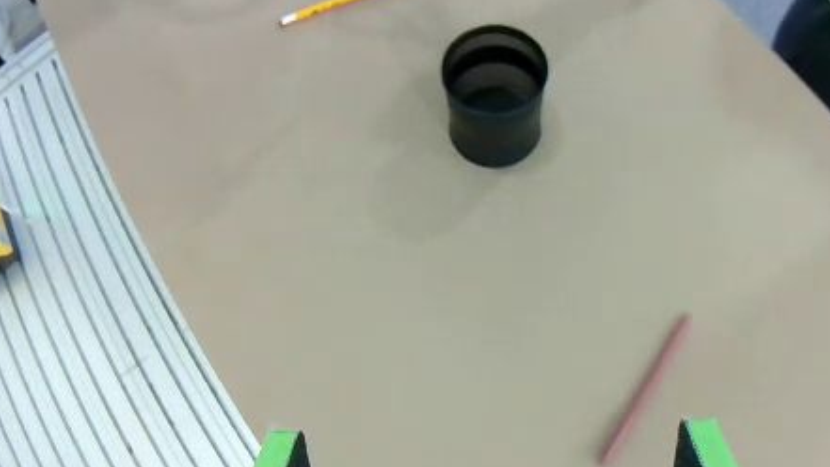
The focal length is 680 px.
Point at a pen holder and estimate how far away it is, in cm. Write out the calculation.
Location: (492, 70)
Edges: (494, 25), (494, 166)
Size in pixels = 166 - 25 = 141 px
Real size ≈ 12.1 cm
Distance = focal length * real size / size in pixels = 680 * 12.1 / 141 = 58.4 cm
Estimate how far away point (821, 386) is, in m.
0.529
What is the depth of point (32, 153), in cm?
76.1
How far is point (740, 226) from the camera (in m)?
0.573
